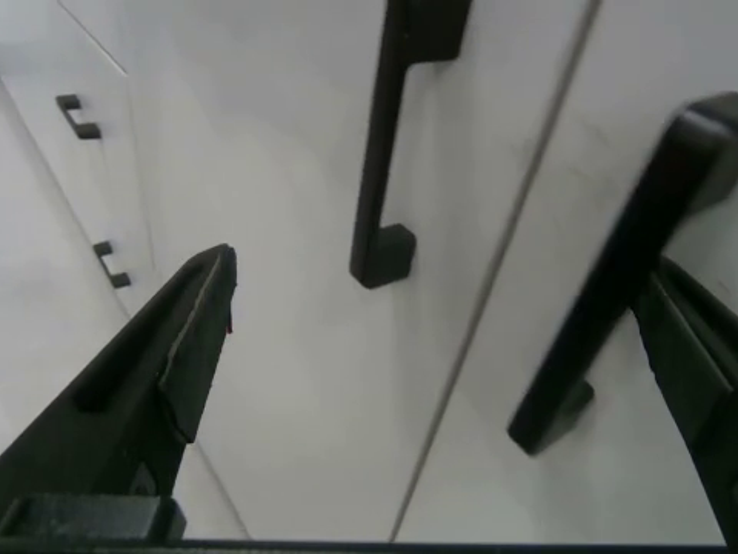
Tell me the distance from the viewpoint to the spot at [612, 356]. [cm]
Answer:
13
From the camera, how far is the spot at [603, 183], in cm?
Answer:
11
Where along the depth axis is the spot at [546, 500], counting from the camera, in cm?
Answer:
16
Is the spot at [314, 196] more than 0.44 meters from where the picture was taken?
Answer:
No
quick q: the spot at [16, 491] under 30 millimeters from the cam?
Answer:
No
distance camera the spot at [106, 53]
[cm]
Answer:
44
